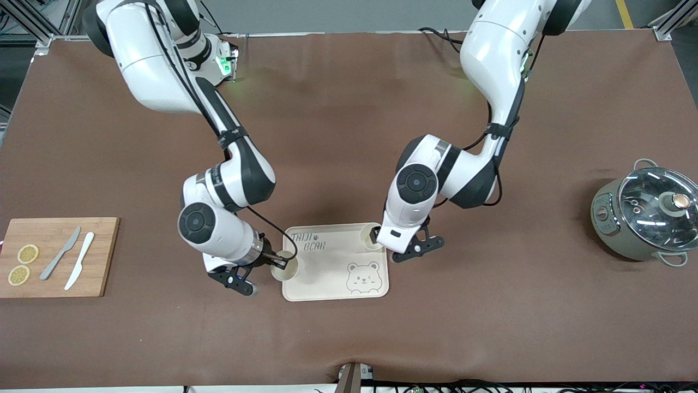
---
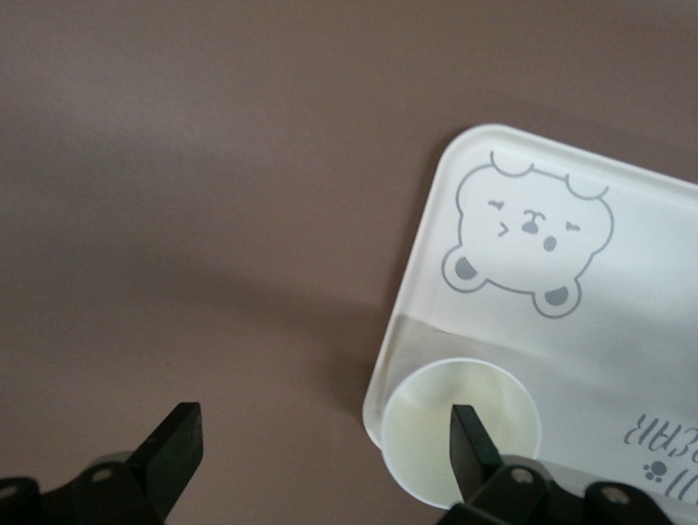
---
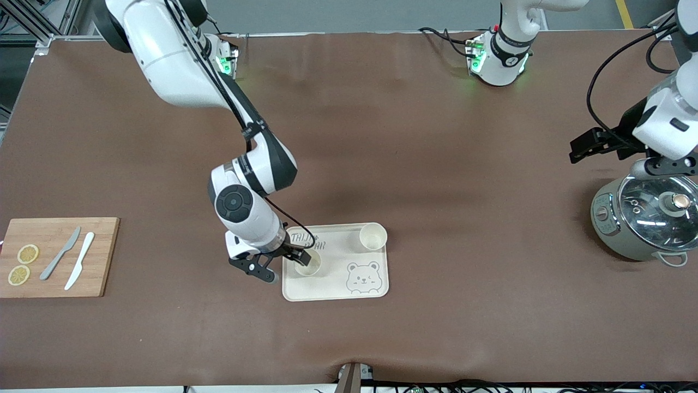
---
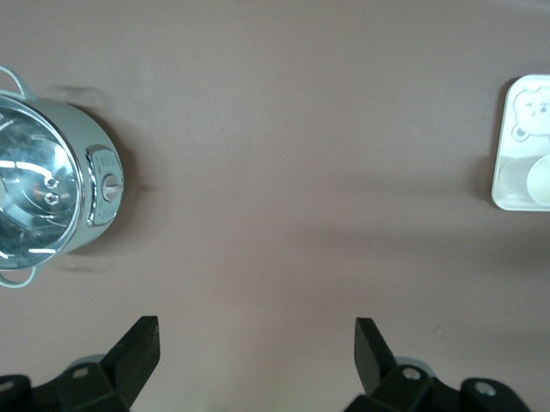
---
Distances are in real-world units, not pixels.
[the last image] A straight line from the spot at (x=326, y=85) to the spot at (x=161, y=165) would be 0.31 metres long.
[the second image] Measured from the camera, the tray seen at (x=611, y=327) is 0.27 metres away.
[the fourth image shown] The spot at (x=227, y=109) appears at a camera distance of 0.55 metres.
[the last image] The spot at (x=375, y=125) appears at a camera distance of 0.56 metres.
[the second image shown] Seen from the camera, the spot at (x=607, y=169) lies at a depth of 0.26 metres.
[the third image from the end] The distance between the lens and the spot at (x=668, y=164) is 0.26 metres.
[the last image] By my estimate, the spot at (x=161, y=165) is 0.57 metres from the camera.
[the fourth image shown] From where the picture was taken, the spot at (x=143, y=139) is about 0.56 metres away.
